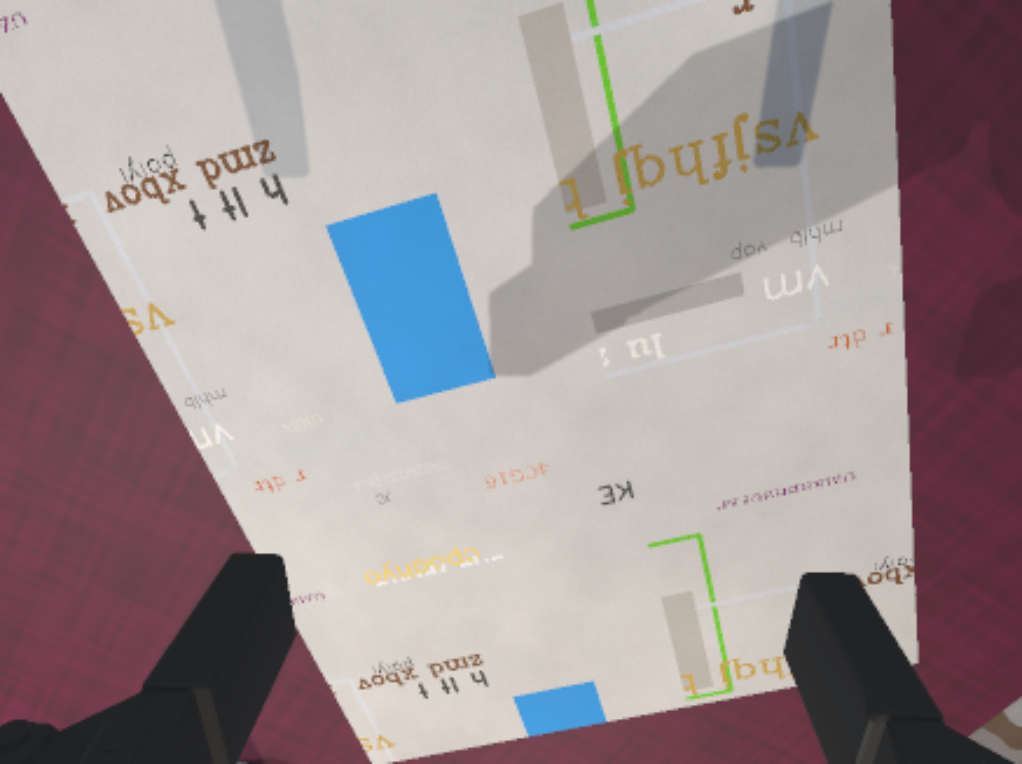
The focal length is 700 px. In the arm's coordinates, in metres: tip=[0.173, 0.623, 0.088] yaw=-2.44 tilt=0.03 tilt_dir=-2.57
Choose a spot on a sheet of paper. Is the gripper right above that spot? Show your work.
Sheet of paper: pixel (487, 248)
Where the gripper would land: (535, 431)
Gap right in the picture ≈ -0.014 m
Gap up in the picture ≈ 0.054 m
Picture right, in the arm's axes = (cos(yaw), sin(yaw)) = (cos(-2.44), sin(-2.44)) = (-0.764, -0.645)
Picture up, in the arm's axes = (-sin(yaw), cos(yaw)) = (0.645, -0.764)
Move = gap right × picture right + gap up × picture up = -0.014 × (-0.764, -0.645) + 0.054 × (0.645, -0.764) = (0.046, -0.032) m
Target = tip + move = (0.173, 0.623) + (0.046, -0.032) = (0.219, 0.591) m
Distance to move = √(0.046² + (-0.032)²) = 0.056 m
Lined up (within 0.02 m)? 0.056 ≥ 0.02, so no
